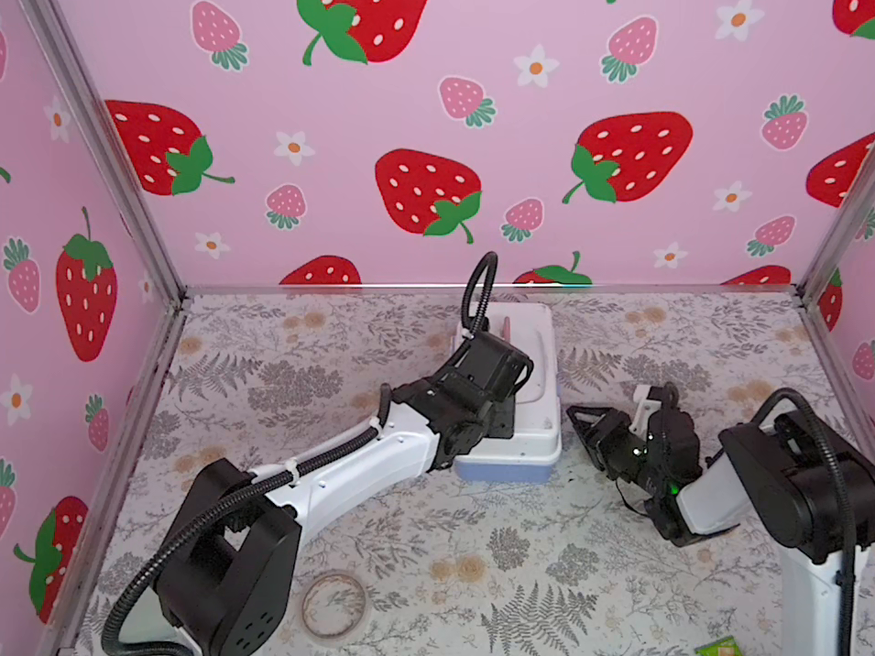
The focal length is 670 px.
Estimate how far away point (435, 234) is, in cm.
118.9
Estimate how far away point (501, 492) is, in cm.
98.3
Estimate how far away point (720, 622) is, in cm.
86.3
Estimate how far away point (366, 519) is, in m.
0.954
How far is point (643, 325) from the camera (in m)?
1.197
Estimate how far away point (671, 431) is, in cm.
83.4
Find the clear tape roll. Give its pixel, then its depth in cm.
(332, 603), 88.2 cm
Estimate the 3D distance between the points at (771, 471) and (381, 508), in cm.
55.2
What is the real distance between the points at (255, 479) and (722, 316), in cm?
96.1
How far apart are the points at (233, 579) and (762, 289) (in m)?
1.140
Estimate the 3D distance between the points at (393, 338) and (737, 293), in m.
0.646
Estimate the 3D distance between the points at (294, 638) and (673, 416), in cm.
56.2
